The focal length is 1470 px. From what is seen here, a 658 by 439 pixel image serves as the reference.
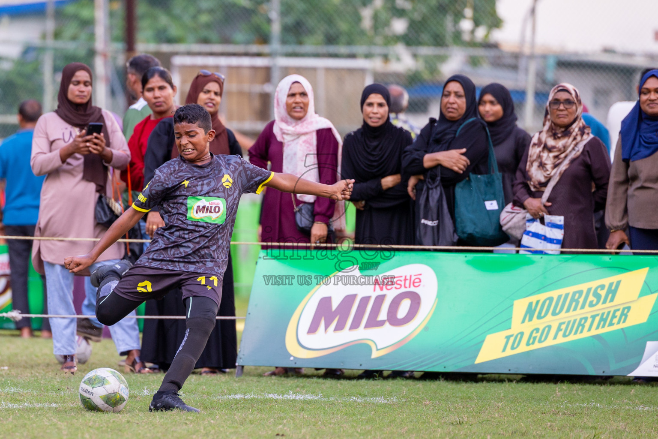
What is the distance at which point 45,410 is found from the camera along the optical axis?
854cm

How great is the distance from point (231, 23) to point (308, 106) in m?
21.4

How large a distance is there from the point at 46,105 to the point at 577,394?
16551 millimetres

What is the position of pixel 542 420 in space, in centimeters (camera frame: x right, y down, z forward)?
(124, 116, 853)

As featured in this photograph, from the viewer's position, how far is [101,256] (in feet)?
40.0

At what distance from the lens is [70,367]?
11.7 meters

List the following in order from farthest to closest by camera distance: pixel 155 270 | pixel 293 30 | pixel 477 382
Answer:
pixel 293 30, pixel 477 382, pixel 155 270

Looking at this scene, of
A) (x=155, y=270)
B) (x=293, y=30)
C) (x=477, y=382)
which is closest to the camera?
(x=155, y=270)

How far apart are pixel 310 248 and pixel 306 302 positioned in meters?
1.03

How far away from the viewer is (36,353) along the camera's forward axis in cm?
1404

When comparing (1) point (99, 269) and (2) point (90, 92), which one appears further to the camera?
(2) point (90, 92)

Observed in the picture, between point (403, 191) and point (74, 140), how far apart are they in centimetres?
276

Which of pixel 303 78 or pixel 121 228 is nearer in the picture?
pixel 121 228

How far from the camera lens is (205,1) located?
32.6 metres

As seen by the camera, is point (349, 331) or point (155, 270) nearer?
point (155, 270)

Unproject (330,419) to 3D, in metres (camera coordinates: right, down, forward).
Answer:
(0.01, 1.13, 8.34)

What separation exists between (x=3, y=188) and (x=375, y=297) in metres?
10.1

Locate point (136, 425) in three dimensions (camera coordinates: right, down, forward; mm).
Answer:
(-1001, 1072, 7656)

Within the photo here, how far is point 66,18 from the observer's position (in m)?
37.7

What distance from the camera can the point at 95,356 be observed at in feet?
46.2

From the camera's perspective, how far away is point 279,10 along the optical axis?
1066 inches

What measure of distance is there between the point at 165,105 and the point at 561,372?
13.8ft

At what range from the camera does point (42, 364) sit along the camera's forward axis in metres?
12.7
